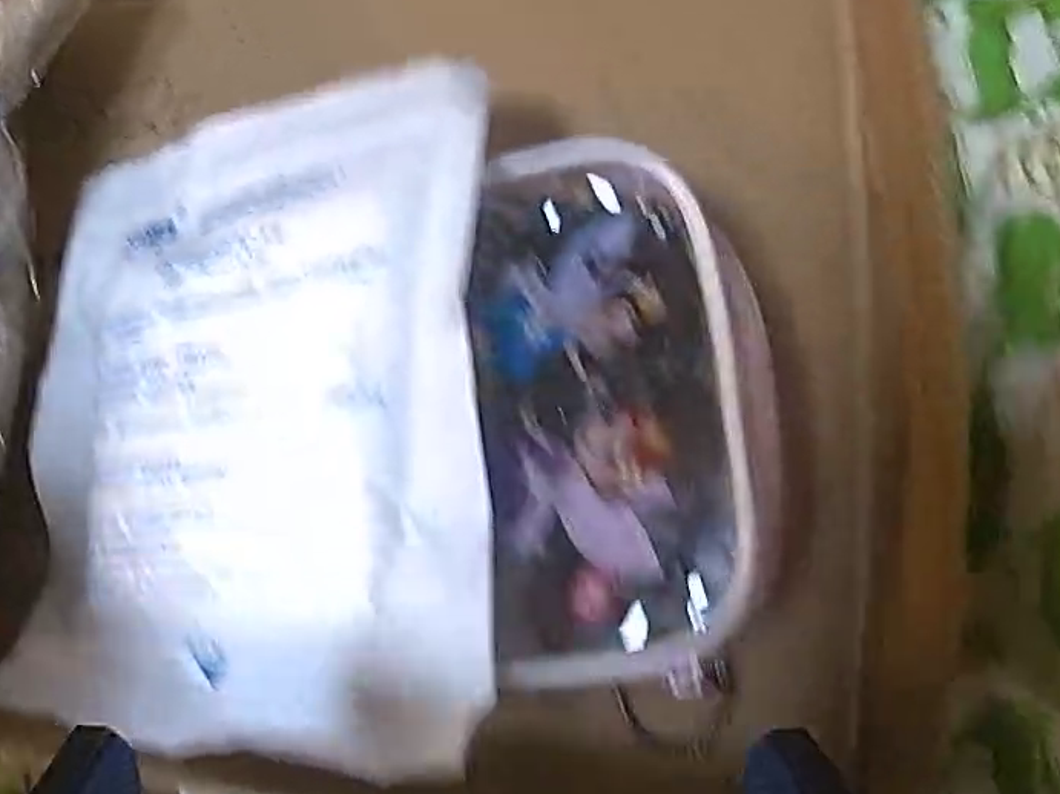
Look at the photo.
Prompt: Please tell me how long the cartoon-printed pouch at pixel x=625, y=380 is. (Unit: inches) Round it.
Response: Roughly 4 in.

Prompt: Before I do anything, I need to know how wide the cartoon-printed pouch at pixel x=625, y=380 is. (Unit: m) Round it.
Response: Roughly 0.05 m.

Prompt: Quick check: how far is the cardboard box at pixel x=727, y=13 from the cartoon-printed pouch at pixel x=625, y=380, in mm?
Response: Roughly 98 mm.

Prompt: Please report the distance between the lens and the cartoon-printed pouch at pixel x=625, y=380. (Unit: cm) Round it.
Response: Roughly 17 cm.

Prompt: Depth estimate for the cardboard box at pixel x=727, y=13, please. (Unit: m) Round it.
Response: Roughly 0.19 m.

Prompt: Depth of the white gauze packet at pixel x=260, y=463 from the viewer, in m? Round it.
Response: Roughly 0.18 m.

